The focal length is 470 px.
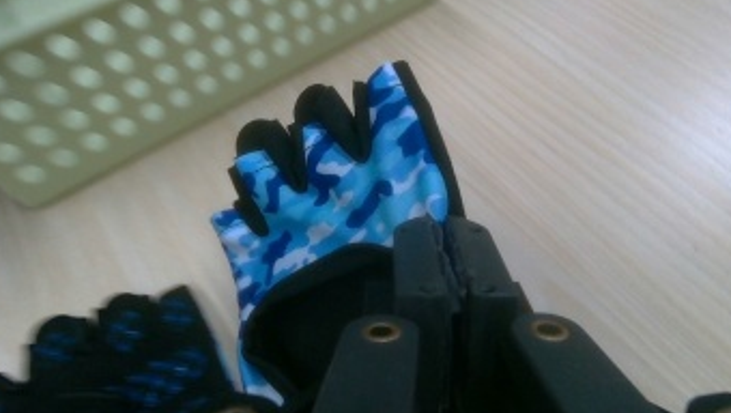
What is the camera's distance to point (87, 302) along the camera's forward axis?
0.21 m

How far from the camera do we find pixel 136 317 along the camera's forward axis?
197mm

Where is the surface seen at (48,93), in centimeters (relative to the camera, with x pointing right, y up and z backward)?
(-13.2, 4.7, -20.3)

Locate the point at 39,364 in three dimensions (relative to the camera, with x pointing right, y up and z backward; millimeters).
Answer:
(-127, -62, -187)

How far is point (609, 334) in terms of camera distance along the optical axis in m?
0.18

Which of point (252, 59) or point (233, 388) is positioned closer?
point (233, 388)

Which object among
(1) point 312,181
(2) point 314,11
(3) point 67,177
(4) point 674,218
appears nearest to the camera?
(1) point 312,181

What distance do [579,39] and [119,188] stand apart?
0.894 ft

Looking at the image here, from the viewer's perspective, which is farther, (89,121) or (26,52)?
(89,121)

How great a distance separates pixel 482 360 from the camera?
0.247ft

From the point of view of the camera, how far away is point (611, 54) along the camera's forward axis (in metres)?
0.27

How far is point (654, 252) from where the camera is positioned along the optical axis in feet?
0.65

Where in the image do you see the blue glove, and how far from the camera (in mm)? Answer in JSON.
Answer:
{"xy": [340, 186], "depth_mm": 167}

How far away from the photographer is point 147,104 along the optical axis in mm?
234

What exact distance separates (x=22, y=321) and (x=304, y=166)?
0.14 metres

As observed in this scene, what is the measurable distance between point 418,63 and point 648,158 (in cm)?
13.5

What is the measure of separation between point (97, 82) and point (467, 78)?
0.18 meters

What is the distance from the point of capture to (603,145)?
0.765ft
